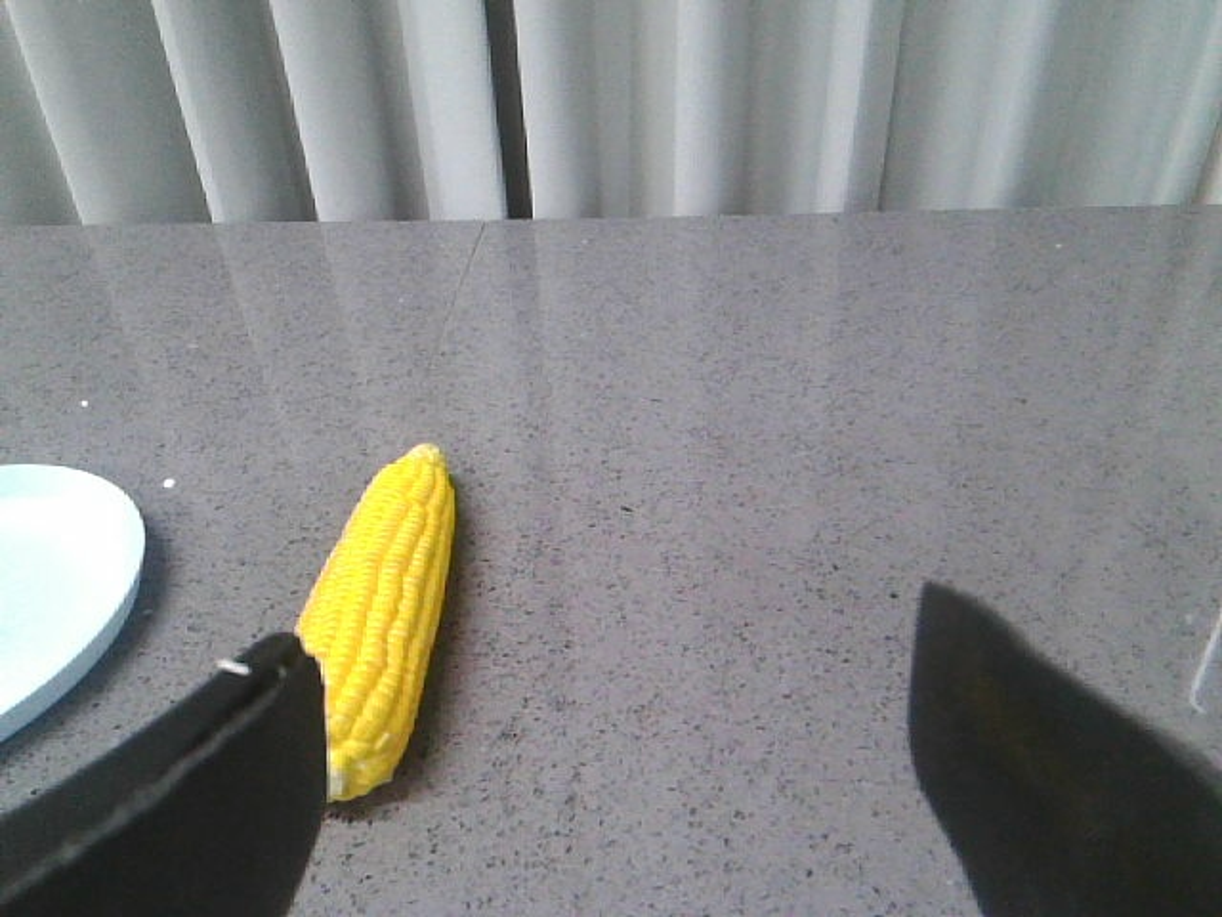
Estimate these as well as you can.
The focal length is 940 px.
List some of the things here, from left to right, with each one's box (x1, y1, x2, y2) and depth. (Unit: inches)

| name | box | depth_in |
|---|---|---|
| white plate | [0, 464, 145, 741] | 17.1 |
| yellow corn cob | [296, 443, 454, 800] | 13.1 |

